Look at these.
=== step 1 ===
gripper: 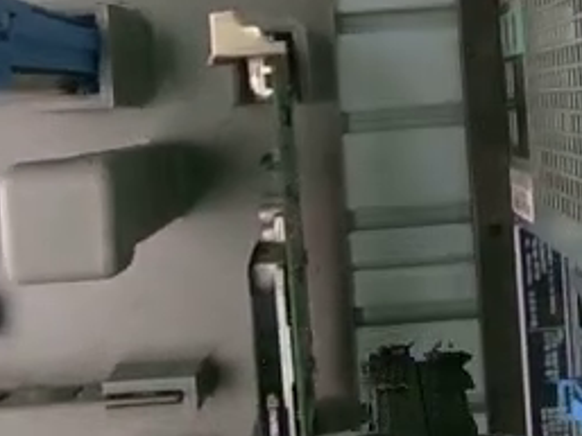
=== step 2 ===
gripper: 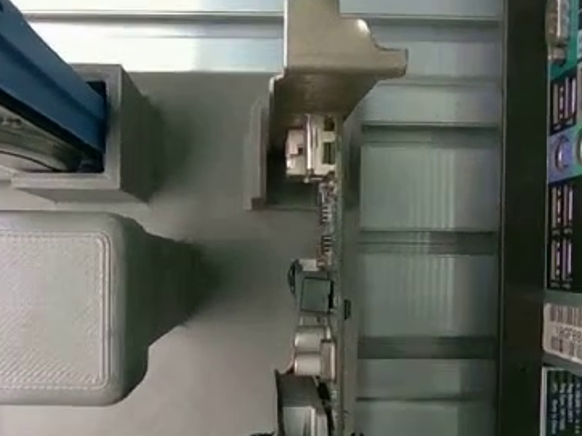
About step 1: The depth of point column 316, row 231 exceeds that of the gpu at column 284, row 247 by 2.6 inches.
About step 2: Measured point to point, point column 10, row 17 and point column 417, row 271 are 6.5 inches apart.
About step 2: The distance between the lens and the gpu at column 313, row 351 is 5.9 inches.
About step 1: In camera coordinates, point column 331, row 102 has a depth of 14.0 inches.
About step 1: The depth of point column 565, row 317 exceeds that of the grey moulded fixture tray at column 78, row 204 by 4.9 inches.
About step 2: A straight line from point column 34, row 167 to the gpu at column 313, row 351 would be 3.8 inches long.
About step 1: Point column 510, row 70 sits 12.7 inches from the camera.
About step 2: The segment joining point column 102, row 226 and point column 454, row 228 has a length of 6.8 inches.
